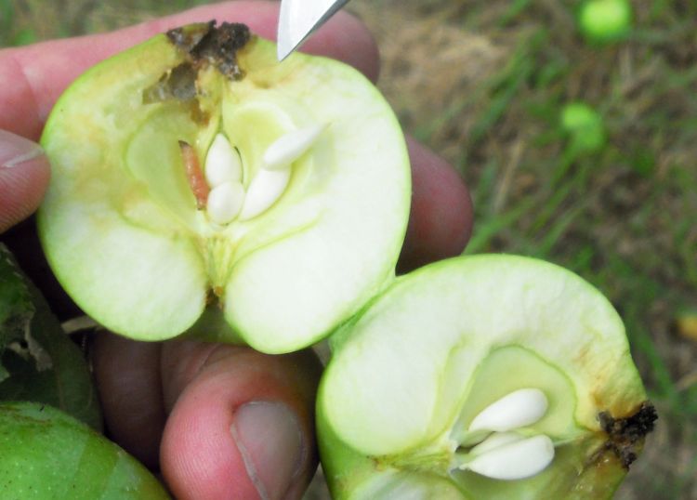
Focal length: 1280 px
Between the spot at (478, 333) and the white apple seed @ (514, 459), what's the distance? -> 15 millimetres
Between the spot at (116, 424) and the spot at (62, 128), what's the distance? -> 52 millimetres
Is the distance from the camera to the white apple seed @ (514, 459) greater than the distance to the spot at (116, 424)? -> no
Is the spot at (62, 128) more than 300 millimetres from where the picture was taken? -> no
Quick one: depth of the spot at (414, 382)? -> 150 millimetres
What is the distance between the camera and the spot at (478, 333)? -> 150 millimetres
